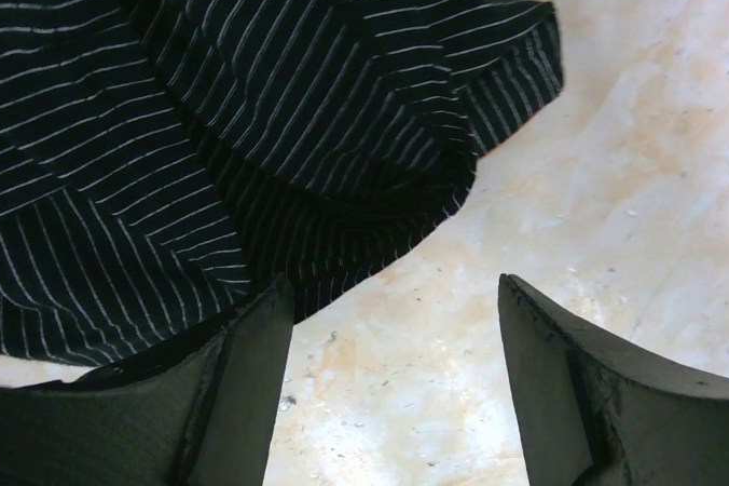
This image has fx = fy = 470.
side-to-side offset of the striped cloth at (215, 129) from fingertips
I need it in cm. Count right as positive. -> -5.3
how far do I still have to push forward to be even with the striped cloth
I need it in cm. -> 2.7
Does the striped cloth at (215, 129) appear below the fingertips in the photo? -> no
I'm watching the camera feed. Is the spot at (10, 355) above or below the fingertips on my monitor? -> below
